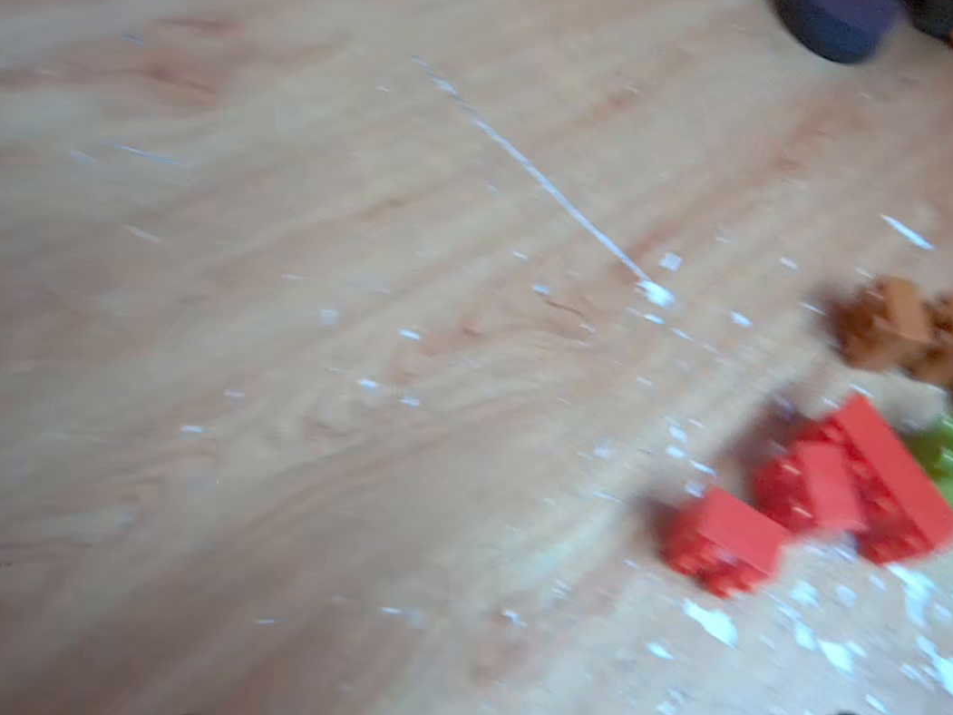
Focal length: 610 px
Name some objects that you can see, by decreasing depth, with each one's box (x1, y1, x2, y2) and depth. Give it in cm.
brown toy brick: [840, 276, 932, 369], 27.9 cm
red toy brick: [754, 441, 865, 536], 23.1 cm
red toy brick: [663, 487, 788, 597], 21.5 cm

